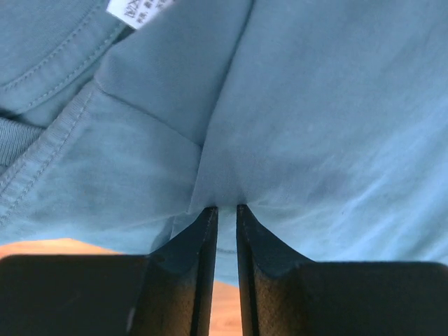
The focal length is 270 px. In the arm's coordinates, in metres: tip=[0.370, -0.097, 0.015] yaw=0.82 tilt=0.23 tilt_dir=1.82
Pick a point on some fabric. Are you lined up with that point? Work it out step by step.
Fabric: pixel (301, 111)
Where the gripper would land: (226, 206)
Offset right in the image: about 0.037 m
Offset up in the image: about 0.051 m
Image right, in the arm's axes = (cos(yaw), sin(yaw)) = (cos(0.82), sin(0.82)) = (0.682, 0.731)
Image up, in the arm's axes = (-sin(yaw), cos(yaw)) = (-0.731, 0.682)
Move = offset right * image right + offset up * image up = 0.037 * (0.682, 0.731) + 0.051 * (-0.731, 0.682) = (-0.012, 0.062) m
New position = tip + move = (0.370, -0.097) + (-0.012, 0.062) = (0.358, -0.035) m
Length of the move = sqrt((-0.012)^2 + 0.062^2) = 0.063 m
Lined up (within 0.02 m)? 0.063 >= 0.02, so no
